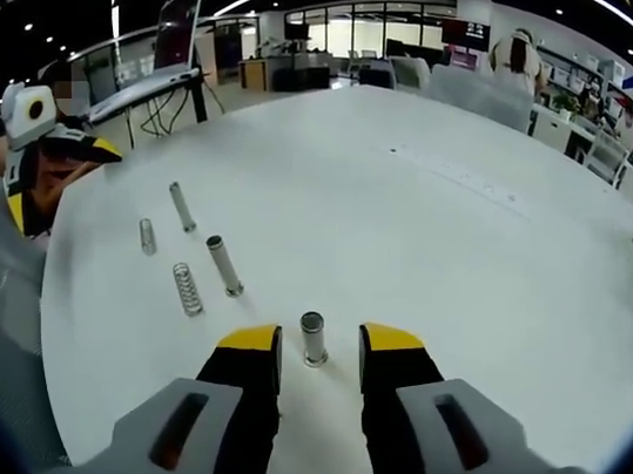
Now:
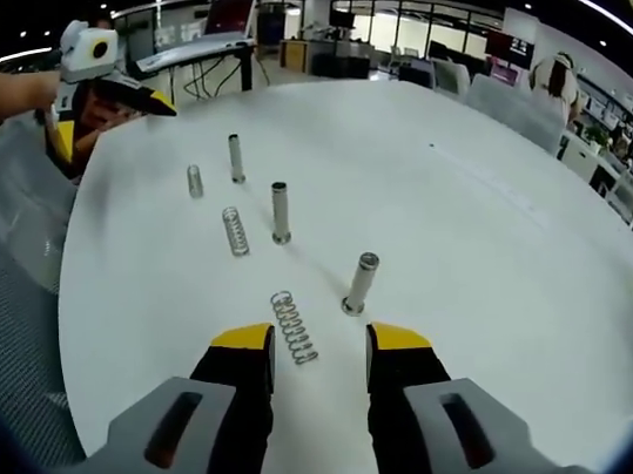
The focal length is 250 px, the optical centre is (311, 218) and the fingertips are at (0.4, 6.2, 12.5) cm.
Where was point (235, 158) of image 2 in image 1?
[181, 207]
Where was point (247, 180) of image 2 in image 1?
[197, 227]
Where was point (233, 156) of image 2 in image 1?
[178, 205]
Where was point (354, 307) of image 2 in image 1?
[316, 359]
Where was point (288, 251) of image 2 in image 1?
[241, 304]
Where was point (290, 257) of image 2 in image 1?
[244, 310]
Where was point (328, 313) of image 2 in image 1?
[289, 368]
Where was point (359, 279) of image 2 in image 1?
[309, 340]
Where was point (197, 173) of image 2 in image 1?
[149, 226]
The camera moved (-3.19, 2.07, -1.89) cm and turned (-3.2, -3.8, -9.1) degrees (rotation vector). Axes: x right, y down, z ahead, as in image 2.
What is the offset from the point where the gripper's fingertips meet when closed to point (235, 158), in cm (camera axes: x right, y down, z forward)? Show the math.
Match in image 1: (181, 207)
Lens distortion: too large to triangulate
Estimated depth ≈ 26.2 cm
Right of the camera ≈ -8.5 cm
Down from the camera ≈ -6.6 cm
From the fingertips = (right, down, depth) − fingertips = (-8.5, -6.6, 26.2) − (0.4, 6.2, 12.5) = (-8.9, -12.8, 13.7) cm
Between the fingers? no
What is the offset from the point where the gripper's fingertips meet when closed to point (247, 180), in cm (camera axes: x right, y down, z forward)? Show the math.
Match in image 1: (197, 227)
Lens distortion: too large to triangulate
Estimated depth ≈ 28.6 cm
Right of the camera ≈ -7.7 cm
Down from the camera ≈ -4.5 cm
From the fingertips = (right, down, depth) − fingertips = (-7.7, -4.5, 28.6) − (0.4, 6.2, 12.5) = (-8.1, -10.7, 16.1) cm
Between the fingers? no
